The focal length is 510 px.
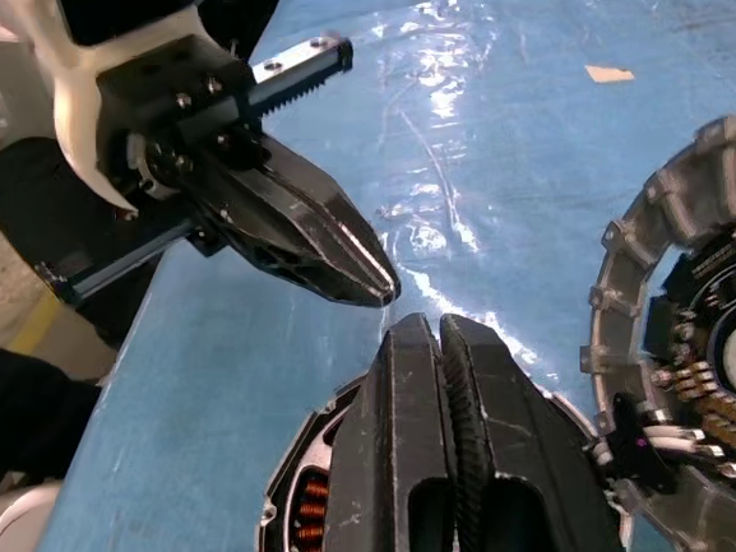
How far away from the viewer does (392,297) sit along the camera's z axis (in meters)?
0.128

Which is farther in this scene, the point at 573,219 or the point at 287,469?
the point at 573,219

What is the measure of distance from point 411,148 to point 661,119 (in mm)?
149

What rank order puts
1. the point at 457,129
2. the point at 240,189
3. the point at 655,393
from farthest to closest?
1. the point at 457,129
2. the point at 240,189
3. the point at 655,393

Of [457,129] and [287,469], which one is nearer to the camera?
[287,469]

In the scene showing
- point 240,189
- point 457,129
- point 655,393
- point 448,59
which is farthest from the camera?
point 448,59

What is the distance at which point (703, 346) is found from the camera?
10.7 centimetres

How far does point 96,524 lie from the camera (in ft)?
0.615

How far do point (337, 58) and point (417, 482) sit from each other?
0.155m

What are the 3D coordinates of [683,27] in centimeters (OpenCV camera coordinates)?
(23.2, -18.3, 36.4)

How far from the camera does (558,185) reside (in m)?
0.268

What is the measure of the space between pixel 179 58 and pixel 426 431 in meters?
0.142

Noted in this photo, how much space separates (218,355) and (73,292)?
9.1 cm

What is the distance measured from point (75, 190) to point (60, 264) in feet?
0.111

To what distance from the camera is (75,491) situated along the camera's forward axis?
0.656 feet

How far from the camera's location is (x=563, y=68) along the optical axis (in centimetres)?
35.9

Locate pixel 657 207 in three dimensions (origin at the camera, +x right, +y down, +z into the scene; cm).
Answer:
(6.7, -1.6, 11.5)

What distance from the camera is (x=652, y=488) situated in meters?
0.107

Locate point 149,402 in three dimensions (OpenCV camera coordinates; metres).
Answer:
(-0.097, 0.056, 0.223)

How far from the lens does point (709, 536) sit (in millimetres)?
98

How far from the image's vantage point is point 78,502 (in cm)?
19.6

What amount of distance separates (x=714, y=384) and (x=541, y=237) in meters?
0.145

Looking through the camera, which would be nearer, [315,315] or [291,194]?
[291,194]
